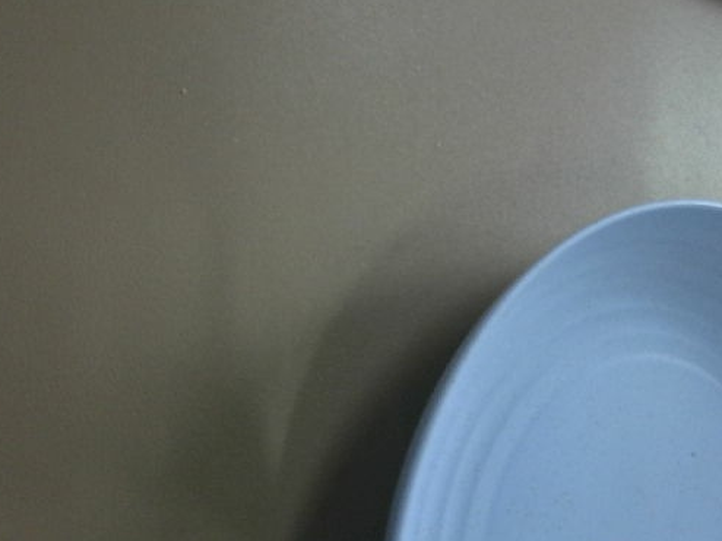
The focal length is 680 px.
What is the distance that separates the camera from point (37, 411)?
153 millimetres

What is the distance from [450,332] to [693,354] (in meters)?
0.093

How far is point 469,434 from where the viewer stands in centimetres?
18.7

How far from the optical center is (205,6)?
17.9cm

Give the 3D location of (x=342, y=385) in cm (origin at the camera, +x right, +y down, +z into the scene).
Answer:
(-0.5, 3.1, 18.3)

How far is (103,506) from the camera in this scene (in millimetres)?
156

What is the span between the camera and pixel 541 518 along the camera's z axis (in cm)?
20.0

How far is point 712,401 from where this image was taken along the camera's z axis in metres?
0.235

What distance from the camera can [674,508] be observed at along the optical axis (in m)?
0.224

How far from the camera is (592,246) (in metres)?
0.195

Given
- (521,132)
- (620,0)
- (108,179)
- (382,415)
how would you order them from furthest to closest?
(620,0), (521,132), (382,415), (108,179)

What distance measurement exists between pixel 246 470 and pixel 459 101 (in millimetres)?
123

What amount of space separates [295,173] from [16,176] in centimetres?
6.8

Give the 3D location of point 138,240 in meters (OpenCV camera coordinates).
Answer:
(-0.055, -0.007, 0.166)

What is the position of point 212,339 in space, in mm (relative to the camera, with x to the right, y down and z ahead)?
(-37, 17, 170)

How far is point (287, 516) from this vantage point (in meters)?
0.173

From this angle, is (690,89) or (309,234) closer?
(309,234)

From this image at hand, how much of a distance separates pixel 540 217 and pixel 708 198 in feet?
0.256

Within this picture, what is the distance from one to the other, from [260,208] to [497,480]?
10.2cm

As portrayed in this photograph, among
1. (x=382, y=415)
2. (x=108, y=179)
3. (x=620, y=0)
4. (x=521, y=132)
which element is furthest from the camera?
(x=620, y=0)

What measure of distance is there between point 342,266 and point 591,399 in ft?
0.297

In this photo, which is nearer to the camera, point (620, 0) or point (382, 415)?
point (382, 415)
